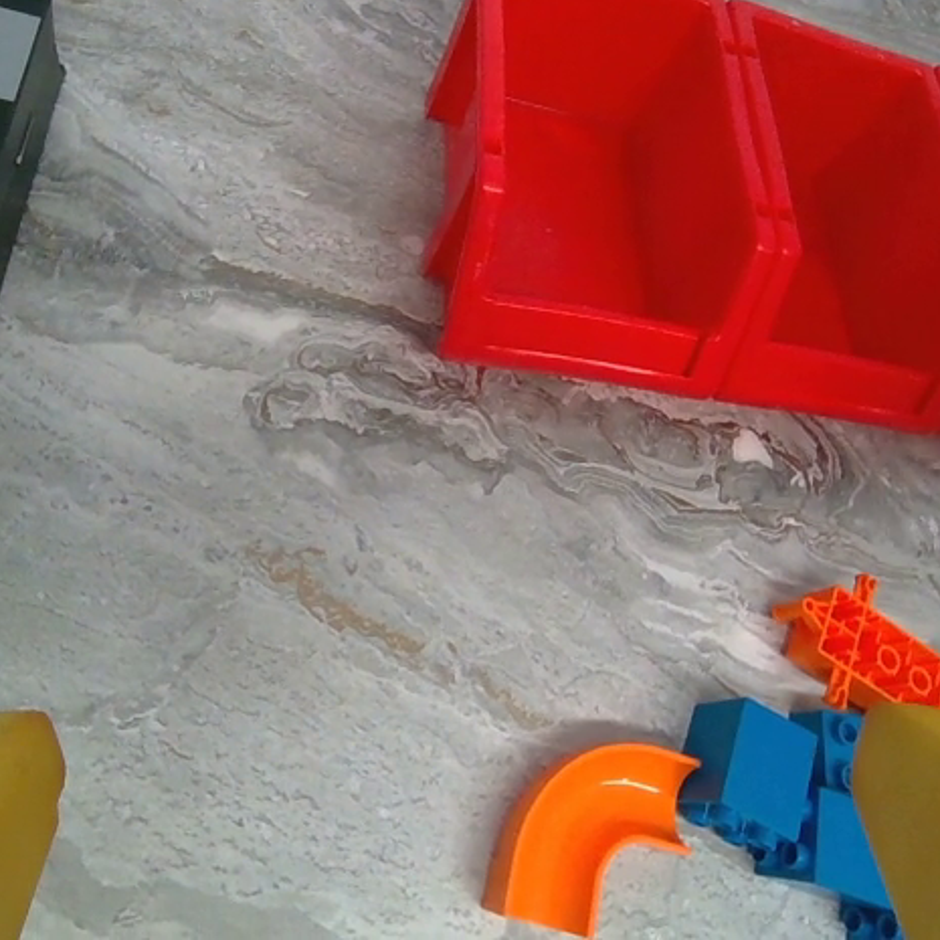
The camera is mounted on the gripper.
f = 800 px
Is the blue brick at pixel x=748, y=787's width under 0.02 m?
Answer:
no
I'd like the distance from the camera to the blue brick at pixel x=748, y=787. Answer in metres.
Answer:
0.269
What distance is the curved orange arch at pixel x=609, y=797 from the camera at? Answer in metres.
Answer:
0.273
